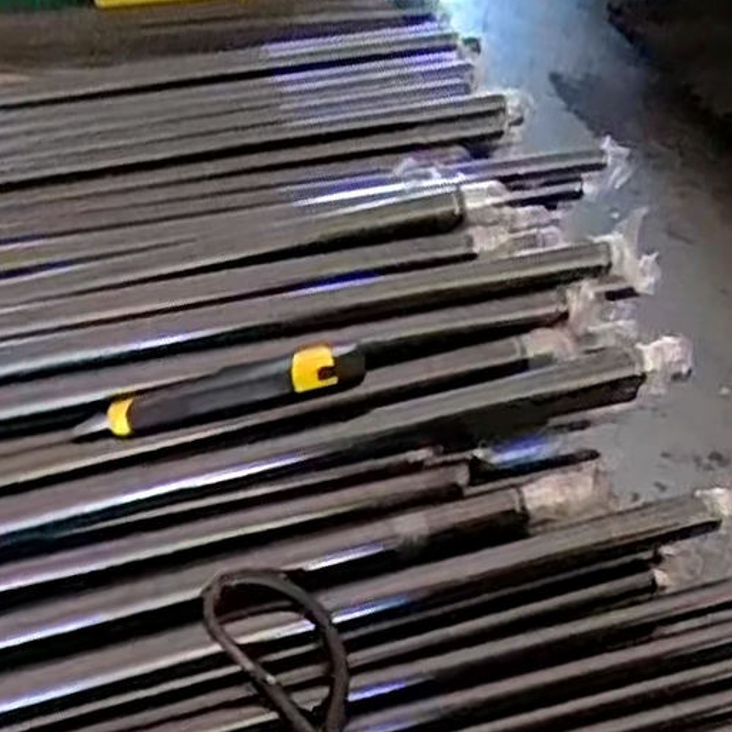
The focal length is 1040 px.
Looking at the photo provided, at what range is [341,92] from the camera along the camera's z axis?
2.833 ft

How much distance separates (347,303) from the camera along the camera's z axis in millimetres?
614

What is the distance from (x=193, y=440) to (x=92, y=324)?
0.314 feet

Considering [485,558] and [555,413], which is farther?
[555,413]

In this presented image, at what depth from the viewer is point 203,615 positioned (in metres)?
0.501

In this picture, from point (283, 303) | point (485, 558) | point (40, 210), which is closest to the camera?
point (485, 558)

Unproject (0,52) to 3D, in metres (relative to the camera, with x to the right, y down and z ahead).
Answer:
(-0.363, -0.310, 1.107)

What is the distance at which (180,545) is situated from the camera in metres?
0.530

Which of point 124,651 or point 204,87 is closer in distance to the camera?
point 124,651

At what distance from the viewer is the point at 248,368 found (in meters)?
0.581

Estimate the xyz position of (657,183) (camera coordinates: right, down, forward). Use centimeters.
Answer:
(62.6, -39.0, 224.9)

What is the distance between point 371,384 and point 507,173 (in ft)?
0.967

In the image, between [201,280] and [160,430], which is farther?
[201,280]

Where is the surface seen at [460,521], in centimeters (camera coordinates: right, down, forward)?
(5.0, 8.3, 54.7)

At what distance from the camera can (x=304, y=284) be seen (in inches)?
24.60

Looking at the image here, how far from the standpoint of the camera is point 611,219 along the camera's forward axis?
2.880 feet

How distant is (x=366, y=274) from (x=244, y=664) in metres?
0.245

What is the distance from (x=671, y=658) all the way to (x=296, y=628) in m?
0.199

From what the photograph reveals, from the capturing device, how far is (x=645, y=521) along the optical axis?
559 mm

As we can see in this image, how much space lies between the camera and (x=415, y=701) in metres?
0.501

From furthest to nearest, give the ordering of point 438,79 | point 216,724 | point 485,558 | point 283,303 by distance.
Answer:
point 438,79 → point 283,303 → point 485,558 → point 216,724

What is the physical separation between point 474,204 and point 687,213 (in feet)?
5.366

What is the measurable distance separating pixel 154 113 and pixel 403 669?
49.7 centimetres
